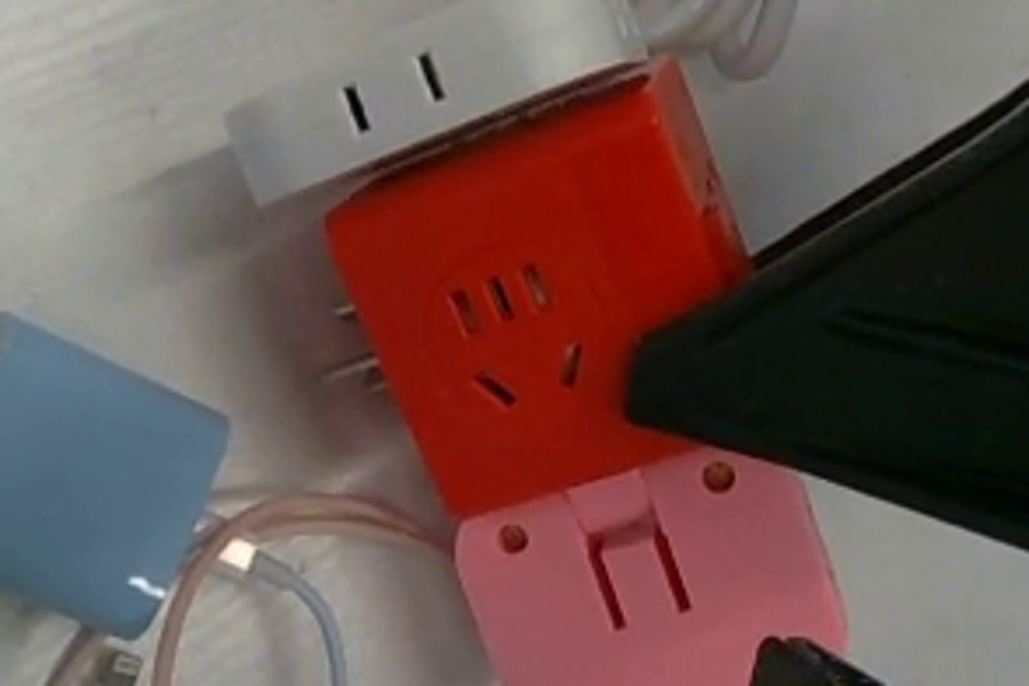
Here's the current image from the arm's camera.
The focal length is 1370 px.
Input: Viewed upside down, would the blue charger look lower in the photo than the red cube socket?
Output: no
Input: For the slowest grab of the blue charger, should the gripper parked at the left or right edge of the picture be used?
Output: right
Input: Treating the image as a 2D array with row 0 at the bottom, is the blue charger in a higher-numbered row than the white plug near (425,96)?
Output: no
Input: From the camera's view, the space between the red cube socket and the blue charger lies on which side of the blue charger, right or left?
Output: right
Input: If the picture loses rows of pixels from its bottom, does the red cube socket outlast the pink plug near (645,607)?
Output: yes
